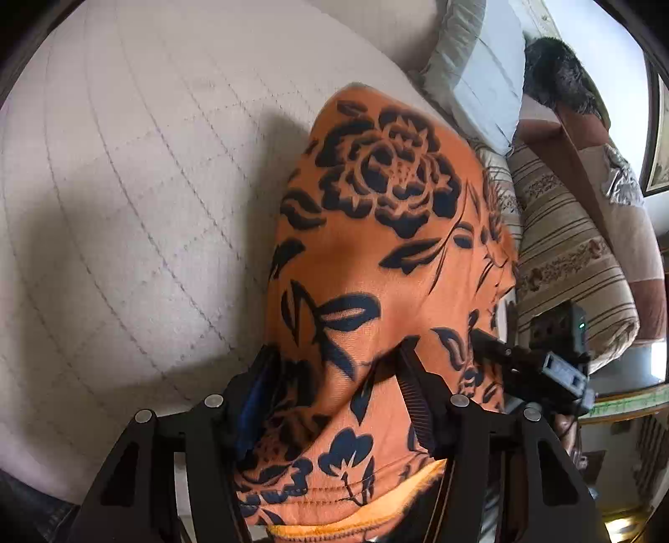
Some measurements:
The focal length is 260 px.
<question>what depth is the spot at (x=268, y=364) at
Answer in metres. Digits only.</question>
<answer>0.099</answer>
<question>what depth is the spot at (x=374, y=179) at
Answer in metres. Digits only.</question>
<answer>0.113</answer>
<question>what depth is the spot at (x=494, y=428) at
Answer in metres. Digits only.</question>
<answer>0.062</answer>
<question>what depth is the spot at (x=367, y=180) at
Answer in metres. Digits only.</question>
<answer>0.112</answer>
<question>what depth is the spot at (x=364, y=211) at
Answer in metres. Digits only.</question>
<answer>0.110</answer>
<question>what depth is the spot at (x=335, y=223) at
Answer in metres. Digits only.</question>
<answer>0.108</answer>
